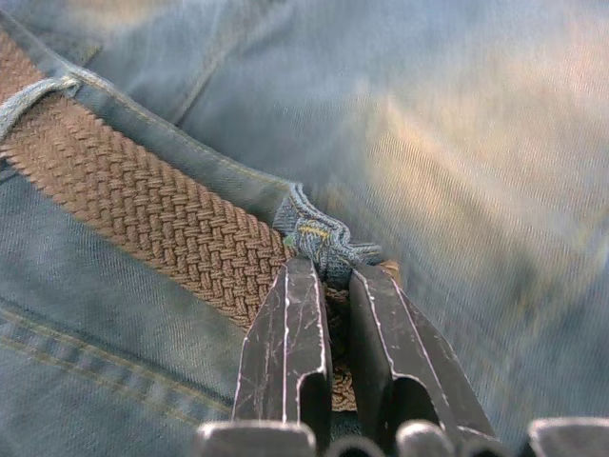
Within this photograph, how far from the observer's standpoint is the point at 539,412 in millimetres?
120

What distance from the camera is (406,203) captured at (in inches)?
5.64

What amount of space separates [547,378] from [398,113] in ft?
0.36

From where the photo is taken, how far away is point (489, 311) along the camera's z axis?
0.13 m

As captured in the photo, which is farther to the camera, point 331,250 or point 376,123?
point 376,123

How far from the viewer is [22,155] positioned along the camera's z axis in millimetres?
118

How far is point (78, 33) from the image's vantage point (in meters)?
0.17

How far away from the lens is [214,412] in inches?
4.17

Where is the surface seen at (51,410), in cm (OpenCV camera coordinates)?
(-7.5, 5.3, 11.0)

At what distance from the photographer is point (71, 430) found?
11.1 cm

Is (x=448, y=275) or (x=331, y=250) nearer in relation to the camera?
(x=331, y=250)

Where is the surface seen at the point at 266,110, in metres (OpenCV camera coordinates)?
(-0.016, -0.050, 0.155)

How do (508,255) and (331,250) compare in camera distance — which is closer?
(331,250)

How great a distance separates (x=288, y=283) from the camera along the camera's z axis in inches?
3.06

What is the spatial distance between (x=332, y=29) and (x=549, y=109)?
10.2 centimetres

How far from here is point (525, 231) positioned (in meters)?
0.14

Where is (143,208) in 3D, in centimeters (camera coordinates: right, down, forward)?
(-4.8, -0.7, 10.9)

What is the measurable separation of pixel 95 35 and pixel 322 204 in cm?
13.2

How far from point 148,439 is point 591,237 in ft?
0.54

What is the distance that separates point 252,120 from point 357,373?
4.44 inches

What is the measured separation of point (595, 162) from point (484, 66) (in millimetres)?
61
